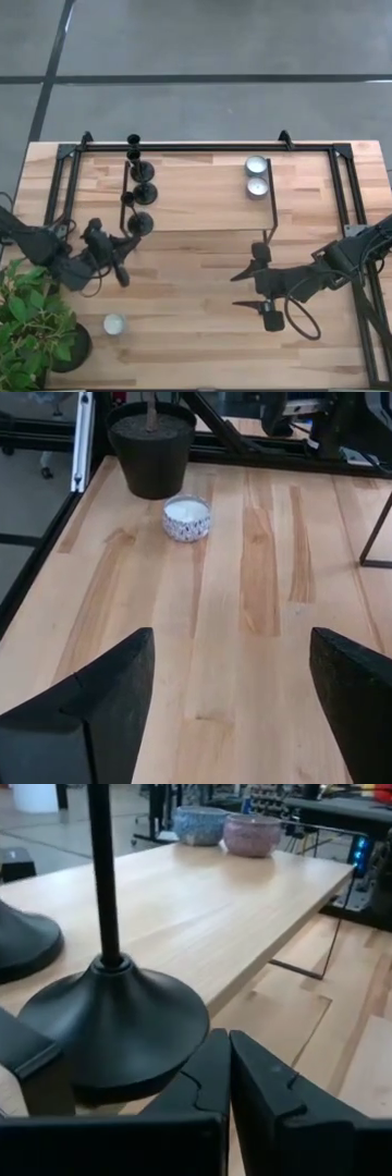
3D dist the pot at 151,446 to the spot at pixel 183,569: 15.8 cm.
the pot at 151,446 observed depth: 43.7 cm.
lens-to-spot at pixel 120,656 distance: 8.4 cm.
range the spot at pixel 1,532 to the spot at pixel 120,656: 189.8 cm.
